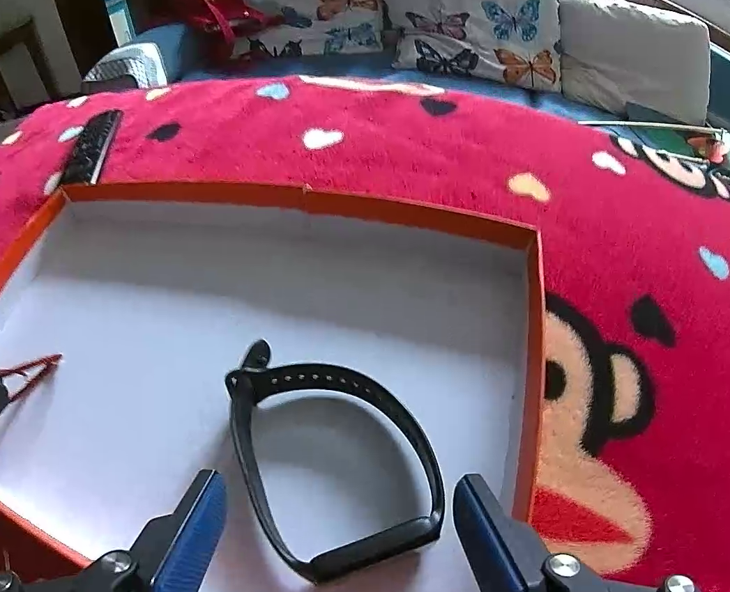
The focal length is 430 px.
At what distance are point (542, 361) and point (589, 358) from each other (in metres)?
0.057

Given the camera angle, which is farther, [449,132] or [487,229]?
[449,132]

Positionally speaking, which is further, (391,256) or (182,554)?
(391,256)

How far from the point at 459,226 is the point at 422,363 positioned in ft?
0.231

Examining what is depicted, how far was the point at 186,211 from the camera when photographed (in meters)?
0.235

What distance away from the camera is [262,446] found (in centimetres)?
15.7

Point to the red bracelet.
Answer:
[35,370]

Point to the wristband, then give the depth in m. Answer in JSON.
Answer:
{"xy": [335, 461], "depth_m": 0.153}

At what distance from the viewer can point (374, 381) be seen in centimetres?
16.1

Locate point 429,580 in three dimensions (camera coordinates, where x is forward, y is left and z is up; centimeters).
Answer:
(12.3, -2.4, -9.7)

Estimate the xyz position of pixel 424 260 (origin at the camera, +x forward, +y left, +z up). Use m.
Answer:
(0.214, -0.030, 0.018)

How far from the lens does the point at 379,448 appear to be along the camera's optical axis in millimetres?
156

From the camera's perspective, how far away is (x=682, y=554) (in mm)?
121

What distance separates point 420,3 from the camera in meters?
1.223

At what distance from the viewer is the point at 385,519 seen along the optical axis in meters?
0.138

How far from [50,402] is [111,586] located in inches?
6.18

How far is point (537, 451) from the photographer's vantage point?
0.410 ft

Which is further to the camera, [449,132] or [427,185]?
[449,132]

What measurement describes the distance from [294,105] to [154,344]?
251 mm
